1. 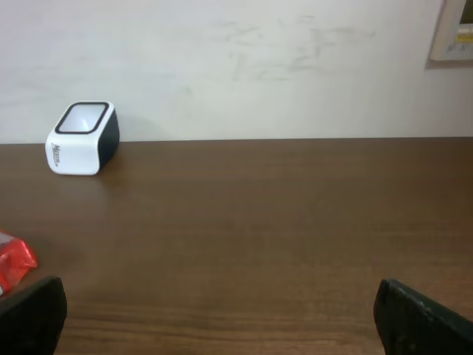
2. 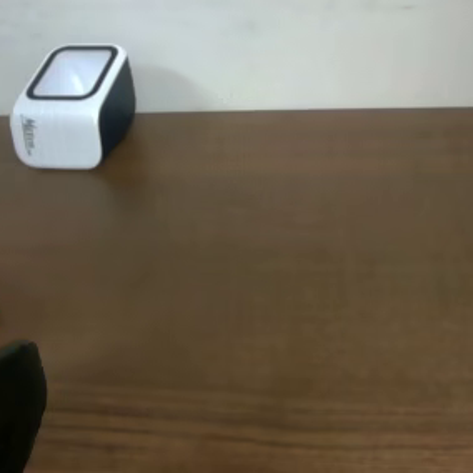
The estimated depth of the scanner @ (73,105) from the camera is 19.9 in.
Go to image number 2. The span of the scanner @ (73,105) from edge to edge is 4.8 in.
